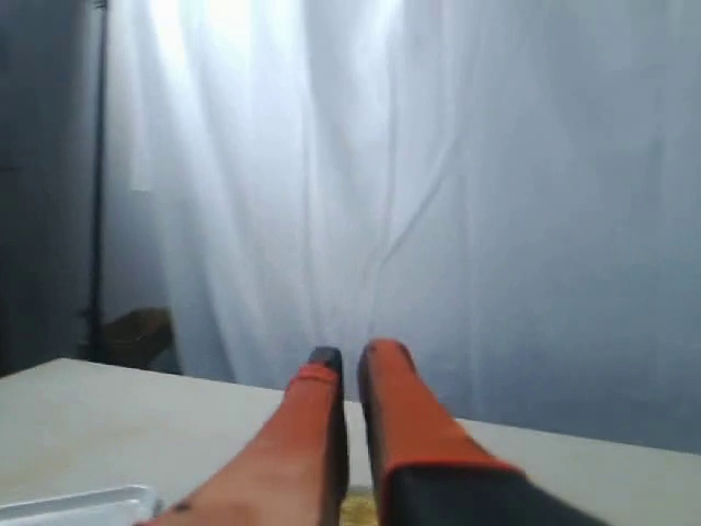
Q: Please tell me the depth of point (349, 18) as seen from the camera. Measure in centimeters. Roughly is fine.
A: Its depth is about 85 cm.
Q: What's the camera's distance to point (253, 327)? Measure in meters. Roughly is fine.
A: Around 1.04 m.
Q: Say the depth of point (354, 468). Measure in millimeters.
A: Estimated at 616 mm.
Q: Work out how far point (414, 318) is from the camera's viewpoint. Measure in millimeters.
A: Roughly 870 mm.
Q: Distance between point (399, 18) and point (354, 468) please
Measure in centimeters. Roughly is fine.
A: 63 cm
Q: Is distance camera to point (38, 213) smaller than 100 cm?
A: No
